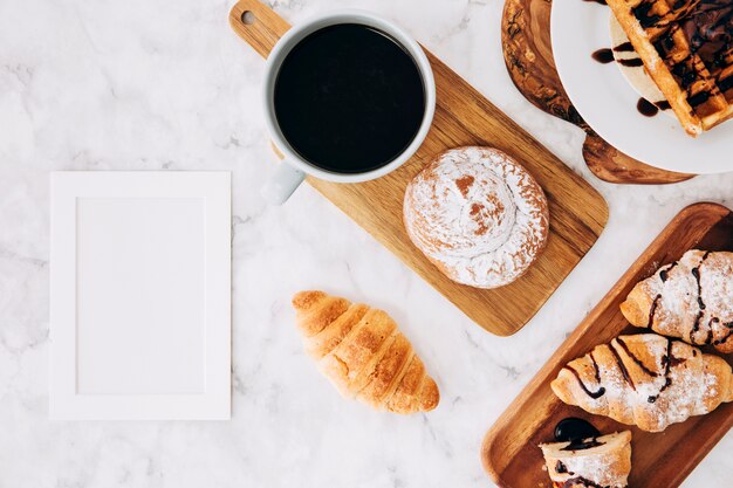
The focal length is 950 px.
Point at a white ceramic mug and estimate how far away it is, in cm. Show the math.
Location: (293, 159)
Opposite edges: (267, 199), (391, 23)
Size in pixels = sqrt((391 - 267)**2 + (199 - 23)**2) = 215 px
Real size ~ 12.3 cm
Depth = focal length * real size / size in pixels = 950 * 12.3 / 215 = 54.3 cm
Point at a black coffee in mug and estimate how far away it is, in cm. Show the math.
Location: (349, 98)
Opposite edges: (278, 73), (420, 124)
Size in pixels = sqrt((420 - 278)**2 + (124 - 73)**2) = 151 px
Real size ~ 8.8 cm
Depth = focal length * real size / size in pixels = 950 * 8.8 / 151 = 55.4 cm
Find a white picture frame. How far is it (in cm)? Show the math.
Location: (141, 295)
Opposite edges: (141, 173), (141, 419)
Size in pixels = 419 - 173 = 246 px
Real size ~ 17.0 cm
Depth = focal length * real size / size in pixels = 950 * 17.0 / 246 = 65.7 cm
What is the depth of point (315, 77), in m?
0.551
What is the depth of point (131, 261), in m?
0.655
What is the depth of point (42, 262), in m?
0.660
